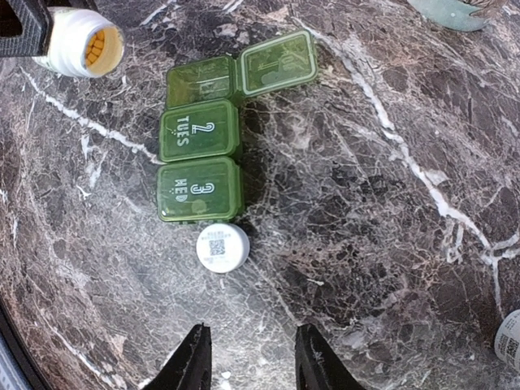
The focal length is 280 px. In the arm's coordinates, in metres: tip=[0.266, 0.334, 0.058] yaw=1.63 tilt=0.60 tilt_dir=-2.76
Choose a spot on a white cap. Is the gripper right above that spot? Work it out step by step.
White cap: pixel (223, 243)
Where the gripper would land: (272, 305)
Gap right in the picture ≈ -0.022 m
Gap up in the picture ≈ 0.033 m
Picture right, in the arm's axes = (cos(yaw), sin(yaw)) = (cos(1.63), sin(1.63)) = (-0.059, 0.998)
Picture up, in the arm's axes = (-sin(yaw), cos(yaw)) = (-0.998, -0.059)
Move = gap right · picture right + gap up · picture up = -0.022 · (-0.059, 0.998) + 0.033 · (-0.998, -0.059) = (-0.032, -0.024) m
Goal = tip + move = (0.266, 0.334) + (-0.032, -0.024) = (0.234, 0.310) m
Length of the move = √((-0.032)² + (-0.024)²) = 0.040 m
Lined up (within 0.02 m)? 0.040 ≥ 0.02, so no
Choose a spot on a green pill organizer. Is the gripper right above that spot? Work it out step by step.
Green pill organizer: pixel (197, 190)
Where the gripper would land: (272, 305)
Gap right in the picture ≈ -0.030 m
Gap up in the picture ≈ 0.058 m
Picture right, in the arm's axes = (cos(yaw), sin(yaw)) = (cos(1.63), sin(1.63)) = (-0.059, 0.998)
Picture up, in the arm's axes = (-sin(yaw), cos(yaw)) = (-0.998, -0.059)
Move = gap right · picture right + gap up · picture up = -0.030 · (-0.059, 0.998) + 0.058 · (-0.998, -0.059) = (-0.056, -0.033) m
Goal = tip + move = (0.266, 0.334) + (-0.056, -0.033) = (0.210, 0.301) m
Length of the move = √((-0.056)² + (-0.033)²) = 0.065 m
Lined up (within 0.02 m)? 0.065 ≥ 0.02, so no
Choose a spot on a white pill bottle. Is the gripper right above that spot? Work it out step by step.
White pill bottle: pixel (87, 42)
Where the gripper would land: (272, 305)
Gap right in the picture ≈ -0.050 m
Gap up in the picture ≈ 0.104 m
Picture right, in the arm's axes = (cos(yaw), sin(yaw)) = (cos(1.63), sin(1.63)) = (-0.059, 0.998)
Picture up, in the arm's axes = (-sin(yaw), cos(yaw)) = (-0.998, -0.059)
Move = gap right · picture right + gap up · picture up = -0.050 · (-0.059, 0.998) + 0.104 · (-0.998, -0.059) = (-0.101, -0.056) m
Goal = tip + move = (0.266, 0.334) + (-0.101, -0.056) = (0.165, 0.278) m
Length of the move = √((-0.101)² + (-0.056)²) = 0.115 m
Lined up (within 0.02 m)? 0.115 ≥ 0.02, so no
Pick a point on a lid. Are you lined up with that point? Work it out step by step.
Lid: pixel (197, 130)
Where the gripper would land: (272, 305)
Gap right in the picture ≈ -0.031 m
Gap up in the picture ≈ 0.088 m
Picture right, in the arm's axes = (cos(yaw), sin(yaw)) = (cos(1.63), sin(1.63)) = (-0.059, 0.998)
Picture up, in the arm's axes = (-sin(yaw), cos(yaw)) = (-0.998, -0.059)
Move = gap right · picture right + gap up · picture up = -0.031 · (-0.059, 0.998) + 0.088 · (-0.998, -0.059) = (-0.086, -0.036) m
Goal = tip + move = (0.266, 0.334) + (-0.086, -0.036) = (0.180, 0.298) m
Length of the move = √((-0.086)² + (-0.036)²) = 0.093 m
Lined up (within 0.02 m)? 0.093 ≥ 0.02, so no
